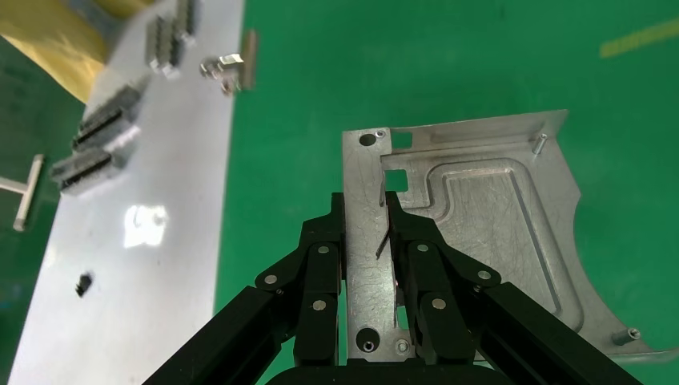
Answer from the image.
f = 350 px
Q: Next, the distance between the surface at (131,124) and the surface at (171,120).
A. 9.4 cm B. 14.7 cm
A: A
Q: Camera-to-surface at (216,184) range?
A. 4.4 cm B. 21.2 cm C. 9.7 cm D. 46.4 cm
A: D
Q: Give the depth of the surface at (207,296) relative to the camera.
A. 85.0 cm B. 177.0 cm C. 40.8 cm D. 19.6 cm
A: C
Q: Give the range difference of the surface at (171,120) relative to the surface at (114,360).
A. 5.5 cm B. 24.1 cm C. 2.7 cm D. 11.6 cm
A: D
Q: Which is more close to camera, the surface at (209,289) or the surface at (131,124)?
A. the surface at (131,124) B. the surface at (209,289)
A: B
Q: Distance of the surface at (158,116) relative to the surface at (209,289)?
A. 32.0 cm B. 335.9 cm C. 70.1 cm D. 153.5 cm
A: A
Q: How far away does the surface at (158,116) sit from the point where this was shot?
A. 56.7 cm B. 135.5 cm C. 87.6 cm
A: A
